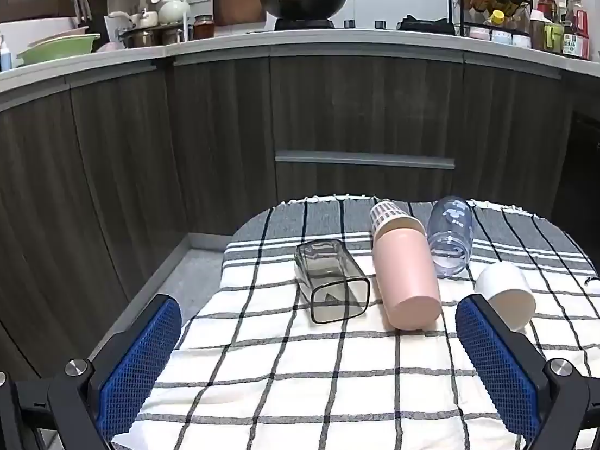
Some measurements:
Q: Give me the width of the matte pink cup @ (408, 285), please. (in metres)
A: 0.066
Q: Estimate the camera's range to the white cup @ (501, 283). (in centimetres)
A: 31.1
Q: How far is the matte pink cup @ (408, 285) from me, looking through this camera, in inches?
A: 13.0
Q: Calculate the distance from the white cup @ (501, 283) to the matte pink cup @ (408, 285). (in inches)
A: 4.1
